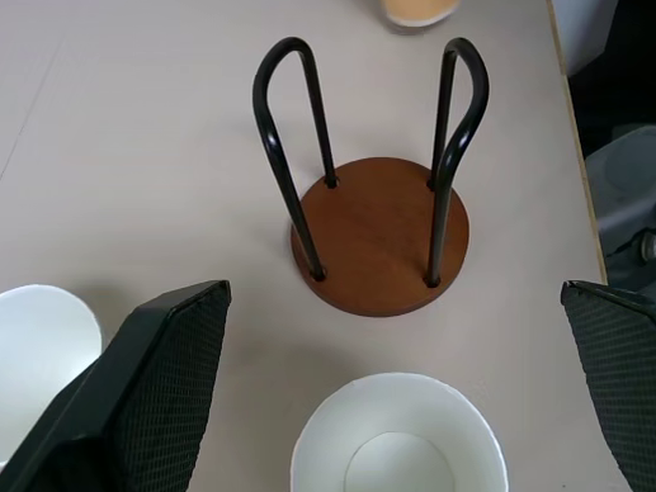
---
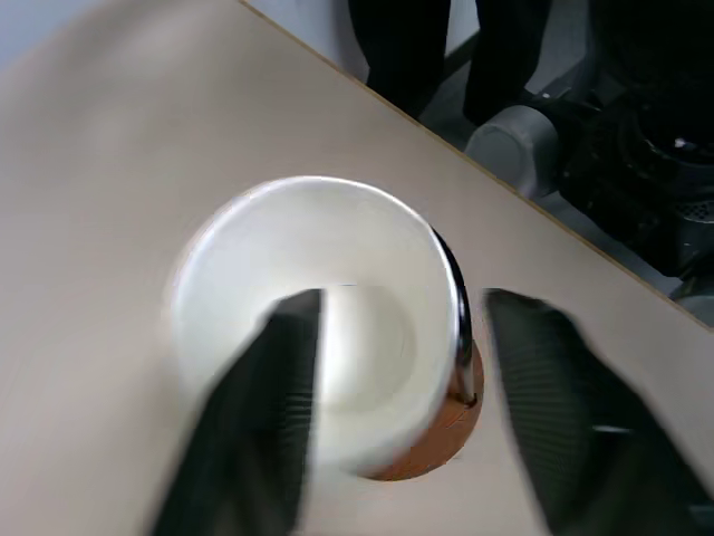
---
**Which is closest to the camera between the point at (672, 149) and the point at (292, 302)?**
The point at (292, 302)

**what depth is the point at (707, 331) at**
223 mm

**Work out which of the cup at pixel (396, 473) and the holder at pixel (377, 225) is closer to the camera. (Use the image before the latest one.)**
The cup

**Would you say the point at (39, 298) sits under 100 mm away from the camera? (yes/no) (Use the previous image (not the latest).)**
No

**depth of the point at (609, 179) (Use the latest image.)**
391 mm

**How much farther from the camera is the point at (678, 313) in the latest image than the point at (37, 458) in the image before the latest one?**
173 mm

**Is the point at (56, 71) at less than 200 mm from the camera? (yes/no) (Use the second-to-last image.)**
No

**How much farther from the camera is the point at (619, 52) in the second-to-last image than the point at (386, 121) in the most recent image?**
565 mm

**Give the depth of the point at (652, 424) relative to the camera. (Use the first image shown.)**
72 mm

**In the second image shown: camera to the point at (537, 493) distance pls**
81 mm

